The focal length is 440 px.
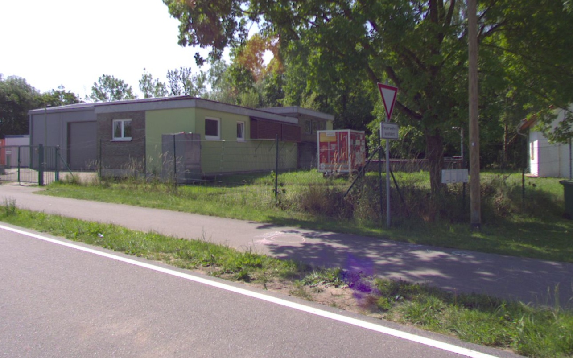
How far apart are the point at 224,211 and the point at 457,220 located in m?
5.66

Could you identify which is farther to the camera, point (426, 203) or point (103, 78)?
point (103, 78)

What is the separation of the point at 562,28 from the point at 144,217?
10368mm

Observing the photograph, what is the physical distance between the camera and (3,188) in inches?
786

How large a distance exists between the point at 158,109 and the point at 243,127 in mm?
5304

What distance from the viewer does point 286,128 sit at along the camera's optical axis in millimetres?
29193

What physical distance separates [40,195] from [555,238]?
16057mm

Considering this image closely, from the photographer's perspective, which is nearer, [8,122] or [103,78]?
[8,122]

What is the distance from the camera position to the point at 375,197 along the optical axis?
9.88 meters

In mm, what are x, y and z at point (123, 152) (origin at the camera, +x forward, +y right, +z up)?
(22507, -8441, 1349)

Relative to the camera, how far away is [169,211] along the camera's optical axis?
11273mm

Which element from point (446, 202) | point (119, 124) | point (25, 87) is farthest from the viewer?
point (25, 87)

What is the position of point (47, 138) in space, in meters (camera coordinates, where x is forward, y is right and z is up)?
(32.54, -18.17, 2.97)

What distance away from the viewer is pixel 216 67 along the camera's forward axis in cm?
7090

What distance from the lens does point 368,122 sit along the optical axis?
49157mm

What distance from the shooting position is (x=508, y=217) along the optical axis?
12.2 metres

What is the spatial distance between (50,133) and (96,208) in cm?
2444

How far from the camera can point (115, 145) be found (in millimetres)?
22824

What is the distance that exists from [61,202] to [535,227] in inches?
520

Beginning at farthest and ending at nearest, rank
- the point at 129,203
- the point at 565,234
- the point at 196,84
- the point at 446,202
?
the point at 196,84, the point at 129,203, the point at 446,202, the point at 565,234

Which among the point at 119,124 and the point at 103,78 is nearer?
the point at 119,124

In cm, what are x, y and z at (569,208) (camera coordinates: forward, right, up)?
(1360, 819, -81)

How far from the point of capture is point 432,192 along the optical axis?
10.8m
